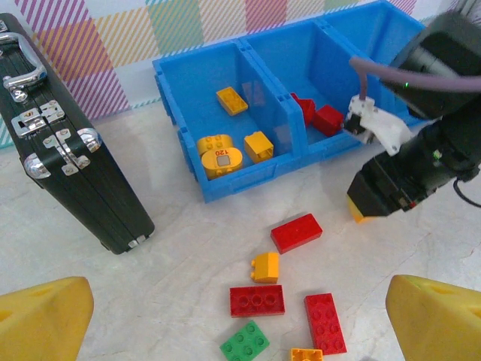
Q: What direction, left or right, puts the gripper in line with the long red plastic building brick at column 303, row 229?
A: Right.
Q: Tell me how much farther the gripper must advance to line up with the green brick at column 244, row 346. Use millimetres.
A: 145 millimetres.
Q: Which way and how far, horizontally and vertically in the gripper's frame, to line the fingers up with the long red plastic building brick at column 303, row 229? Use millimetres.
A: Right 91 millimetres, down 162 millimetres.
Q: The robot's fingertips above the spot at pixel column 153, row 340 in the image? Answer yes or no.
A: Yes.
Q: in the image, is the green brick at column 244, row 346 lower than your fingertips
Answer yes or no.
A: Yes.
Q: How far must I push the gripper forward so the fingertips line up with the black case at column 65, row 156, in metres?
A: 0.162 metres.
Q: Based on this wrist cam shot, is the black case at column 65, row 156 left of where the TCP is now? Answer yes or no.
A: Yes.
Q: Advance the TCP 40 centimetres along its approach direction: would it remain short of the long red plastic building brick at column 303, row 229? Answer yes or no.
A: No.
